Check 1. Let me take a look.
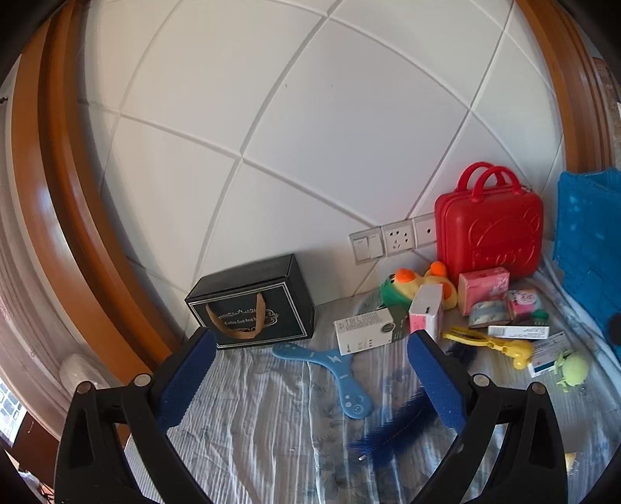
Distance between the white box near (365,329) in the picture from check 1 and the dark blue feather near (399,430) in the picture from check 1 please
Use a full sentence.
Going straight from the white box near (365,329) in the picture from check 1 to the dark blue feather near (399,430) in the picture from check 1 covers 20.2 cm.

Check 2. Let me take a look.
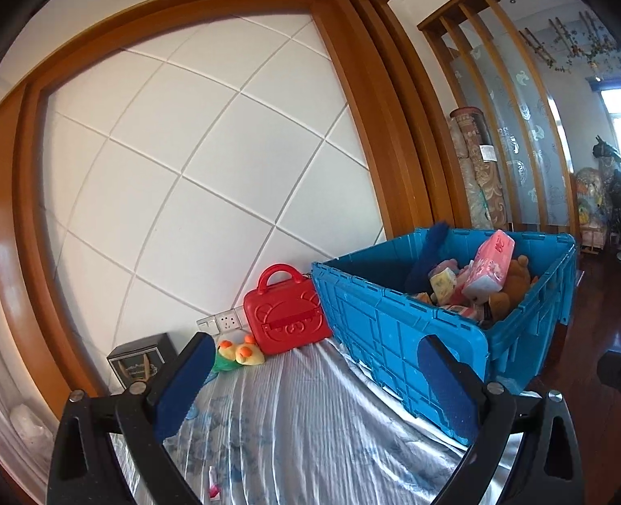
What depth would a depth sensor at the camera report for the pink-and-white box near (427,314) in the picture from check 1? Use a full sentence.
Measured from the camera, the pink-and-white box near (427,314) in the picture from check 1 is 35.1 cm away.

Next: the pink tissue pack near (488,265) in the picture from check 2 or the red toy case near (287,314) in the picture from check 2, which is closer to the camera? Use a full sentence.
Between the pink tissue pack near (488,265) in the picture from check 2 and the red toy case near (287,314) in the picture from check 2, the one that comes first in depth is the pink tissue pack.

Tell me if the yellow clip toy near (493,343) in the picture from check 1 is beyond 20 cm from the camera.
Yes

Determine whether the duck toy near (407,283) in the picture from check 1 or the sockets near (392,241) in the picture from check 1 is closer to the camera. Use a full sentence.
In the depth comparison of the duck toy near (407,283) in the picture from check 1 and the sockets near (392,241) in the picture from check 1, the closer one is the duck toy.

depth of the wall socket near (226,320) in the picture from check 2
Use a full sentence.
The camera sees the wall socket near (226,320) in the picture from check 2 at a depth of 90.8 cm.

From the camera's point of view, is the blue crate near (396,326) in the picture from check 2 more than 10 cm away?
Yes

